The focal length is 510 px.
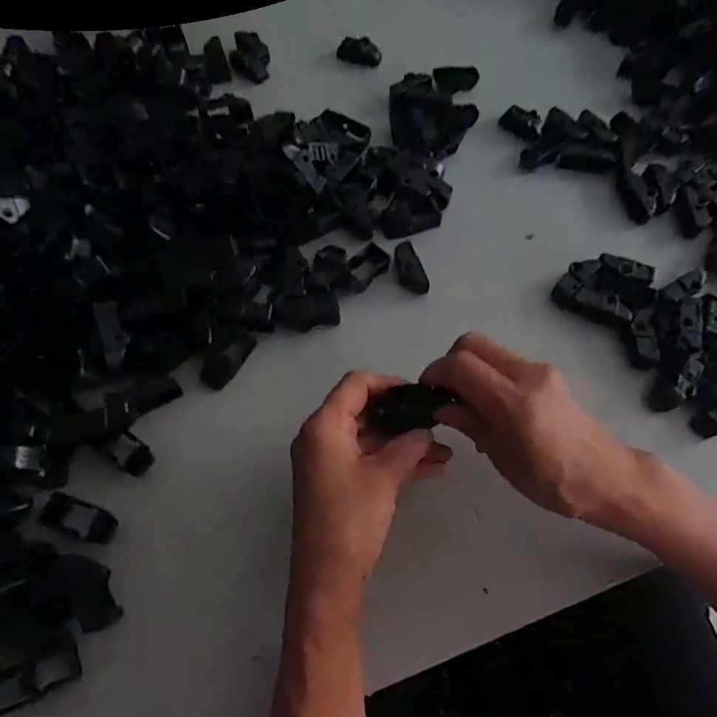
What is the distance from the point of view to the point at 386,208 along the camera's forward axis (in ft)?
1.429

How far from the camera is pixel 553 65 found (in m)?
0.528

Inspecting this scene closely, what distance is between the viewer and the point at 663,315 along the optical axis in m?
0.386

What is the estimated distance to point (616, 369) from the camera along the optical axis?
38.8 cm

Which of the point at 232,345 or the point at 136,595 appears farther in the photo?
the point at 232,345

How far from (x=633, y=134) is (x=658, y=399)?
258 mm

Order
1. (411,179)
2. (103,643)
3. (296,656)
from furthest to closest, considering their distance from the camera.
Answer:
1. (411,179)
2. (103,643)
3. (296,656)

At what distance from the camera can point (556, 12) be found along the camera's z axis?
565 mm

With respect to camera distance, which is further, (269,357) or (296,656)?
(269,357)

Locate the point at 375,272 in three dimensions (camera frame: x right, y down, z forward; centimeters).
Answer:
(1.4, -7.0, 41.2)

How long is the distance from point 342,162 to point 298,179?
0.048 meters

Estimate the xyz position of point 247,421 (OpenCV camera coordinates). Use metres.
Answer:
(-0.076, 0.043, 0.346)

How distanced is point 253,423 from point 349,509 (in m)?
0.112

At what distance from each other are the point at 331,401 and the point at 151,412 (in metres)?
0.151

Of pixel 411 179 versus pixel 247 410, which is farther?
pixel 411 179

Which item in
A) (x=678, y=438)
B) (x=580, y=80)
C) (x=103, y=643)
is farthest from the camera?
(x=580, y=80)

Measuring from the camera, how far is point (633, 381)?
0.382 metres

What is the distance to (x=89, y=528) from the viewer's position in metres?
0.331

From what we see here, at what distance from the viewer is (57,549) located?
0.323 metres

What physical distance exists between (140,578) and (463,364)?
0.796ft

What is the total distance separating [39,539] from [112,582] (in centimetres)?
5.5

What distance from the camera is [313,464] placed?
0.893 feet

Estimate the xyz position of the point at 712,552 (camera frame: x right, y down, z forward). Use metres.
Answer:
(0.183, 0.100, 0.262)
